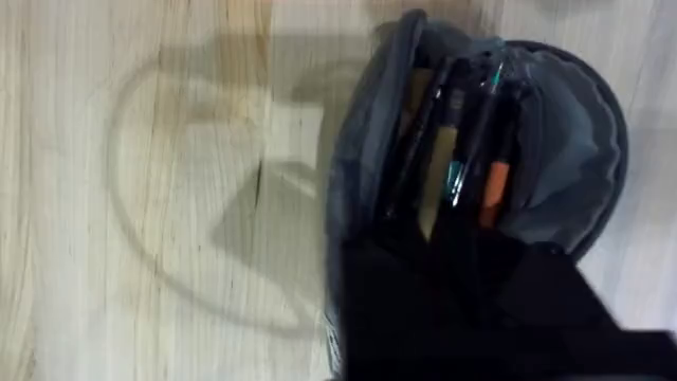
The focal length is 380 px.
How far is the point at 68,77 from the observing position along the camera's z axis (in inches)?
8.88

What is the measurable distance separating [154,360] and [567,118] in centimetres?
28.4

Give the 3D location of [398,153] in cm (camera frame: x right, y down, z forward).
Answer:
(3.3, -2.1, 20.3)

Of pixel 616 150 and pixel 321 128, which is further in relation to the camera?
pixel 321 128

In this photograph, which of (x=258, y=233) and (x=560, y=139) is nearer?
(x=560, y=139)

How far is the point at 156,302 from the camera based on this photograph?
0.826 ft

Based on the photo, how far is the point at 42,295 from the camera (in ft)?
0.812

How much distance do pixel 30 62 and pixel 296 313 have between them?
220 mm

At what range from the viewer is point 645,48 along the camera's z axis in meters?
0.239

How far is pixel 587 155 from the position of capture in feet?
0.571

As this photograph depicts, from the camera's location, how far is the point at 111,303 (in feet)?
0.822

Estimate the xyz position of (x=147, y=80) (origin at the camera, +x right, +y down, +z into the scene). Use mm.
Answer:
(-111, -67, 228)

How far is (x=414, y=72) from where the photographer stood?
0.207 meters

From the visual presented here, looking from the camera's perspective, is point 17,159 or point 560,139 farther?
point 17,159

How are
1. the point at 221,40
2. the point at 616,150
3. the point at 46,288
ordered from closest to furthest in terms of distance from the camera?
1. the point at 616,150
2. the point at 221,40
3. the point at 46,288

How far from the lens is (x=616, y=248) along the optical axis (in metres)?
0.261

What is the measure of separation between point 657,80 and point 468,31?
126 millimetres

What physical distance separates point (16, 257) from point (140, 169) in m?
0.098

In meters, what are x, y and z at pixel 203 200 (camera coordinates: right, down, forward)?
(-0.083, 0.004, 0.242)

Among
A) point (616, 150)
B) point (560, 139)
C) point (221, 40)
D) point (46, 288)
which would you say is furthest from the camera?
point (46, 288)

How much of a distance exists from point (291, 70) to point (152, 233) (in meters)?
0.134

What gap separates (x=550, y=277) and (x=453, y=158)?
0.269 ft

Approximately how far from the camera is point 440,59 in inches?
7.86
